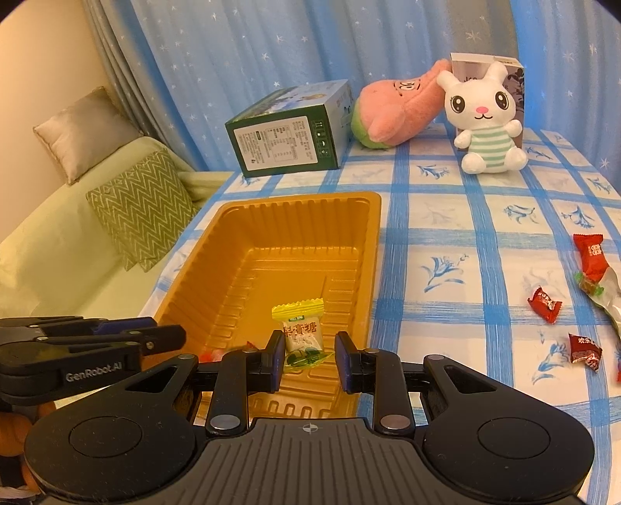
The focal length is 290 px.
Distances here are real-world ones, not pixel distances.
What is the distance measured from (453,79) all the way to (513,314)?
1.269 ft

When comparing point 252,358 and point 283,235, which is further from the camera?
point 283,235

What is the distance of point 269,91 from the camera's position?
83.9 cm

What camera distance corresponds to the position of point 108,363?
0.114 meters

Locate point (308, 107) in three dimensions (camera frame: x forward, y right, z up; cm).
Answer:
(43.8, -0.1, 27.2)

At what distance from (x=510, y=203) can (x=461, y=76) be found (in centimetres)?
24.1

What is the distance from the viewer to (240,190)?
1.803 ft

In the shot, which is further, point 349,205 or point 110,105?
point 110,105

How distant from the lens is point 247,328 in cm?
32.0

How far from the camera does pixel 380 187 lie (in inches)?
17.41

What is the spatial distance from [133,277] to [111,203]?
317 mm

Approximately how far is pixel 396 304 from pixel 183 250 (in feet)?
1.138

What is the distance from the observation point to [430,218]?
36.4 centimetres

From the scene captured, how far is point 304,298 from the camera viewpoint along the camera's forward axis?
32.9 cm

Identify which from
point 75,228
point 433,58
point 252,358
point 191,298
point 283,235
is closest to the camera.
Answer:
point 252,358

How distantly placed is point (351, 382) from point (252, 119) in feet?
1.674

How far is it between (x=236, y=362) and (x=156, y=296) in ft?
1.188

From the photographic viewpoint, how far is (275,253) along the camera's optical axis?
0.393 m

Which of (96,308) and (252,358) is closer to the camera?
(252,358)

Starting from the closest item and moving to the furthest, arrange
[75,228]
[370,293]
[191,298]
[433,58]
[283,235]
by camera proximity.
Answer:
1. [370,293]
2. [191,298]
3. [283,235]
4. [433,58]
5. [75,228]

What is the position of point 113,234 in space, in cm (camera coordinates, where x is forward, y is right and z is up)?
(100.1, -81.3, 14.2)

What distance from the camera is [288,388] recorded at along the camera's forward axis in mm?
258

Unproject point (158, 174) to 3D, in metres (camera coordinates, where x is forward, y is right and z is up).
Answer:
(1.044, -0.624, 0.391)
